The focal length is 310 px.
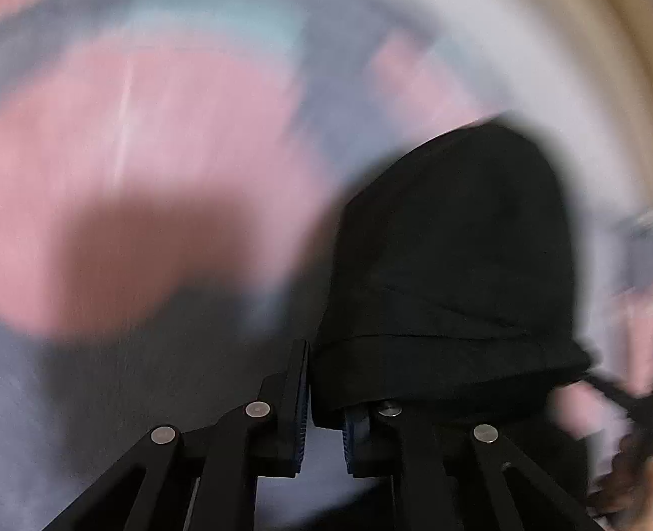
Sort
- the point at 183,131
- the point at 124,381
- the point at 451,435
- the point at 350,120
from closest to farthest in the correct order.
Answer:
1. the point at 451,435
2. the point at 124,381
3. the point at 183,131
4. the point at 350,120

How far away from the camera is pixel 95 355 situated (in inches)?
3.93

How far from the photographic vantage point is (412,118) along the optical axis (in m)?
0.243

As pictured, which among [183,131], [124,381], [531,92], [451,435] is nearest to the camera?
[451,435]

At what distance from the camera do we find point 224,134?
15.0 cm

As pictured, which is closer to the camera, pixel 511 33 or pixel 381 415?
pixel 381 415

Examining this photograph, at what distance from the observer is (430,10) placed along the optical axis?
1.052ft

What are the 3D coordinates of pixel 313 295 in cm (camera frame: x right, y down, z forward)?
(-0.7, 1.5, 15.4)

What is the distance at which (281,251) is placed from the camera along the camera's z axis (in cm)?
15.2

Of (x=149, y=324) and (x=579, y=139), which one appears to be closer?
(x=149, y=324)

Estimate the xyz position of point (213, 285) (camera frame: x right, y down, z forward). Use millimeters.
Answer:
(-51, 9, 134)

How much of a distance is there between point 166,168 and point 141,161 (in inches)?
0.54

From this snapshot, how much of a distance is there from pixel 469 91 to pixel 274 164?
1.047 feet

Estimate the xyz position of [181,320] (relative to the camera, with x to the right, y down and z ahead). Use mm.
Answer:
(-63, 24, 123)

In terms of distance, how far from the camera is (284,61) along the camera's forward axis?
18.9cm

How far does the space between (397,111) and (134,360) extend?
25.8cm

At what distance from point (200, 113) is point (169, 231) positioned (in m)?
0.071

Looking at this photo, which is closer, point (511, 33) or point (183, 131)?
point (183, 131)

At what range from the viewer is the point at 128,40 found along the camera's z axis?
13.4 centimetres

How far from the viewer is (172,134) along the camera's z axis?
134mm

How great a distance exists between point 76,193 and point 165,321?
7.2cm

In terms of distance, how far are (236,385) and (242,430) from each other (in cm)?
6.1

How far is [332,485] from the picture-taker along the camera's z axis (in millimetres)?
137
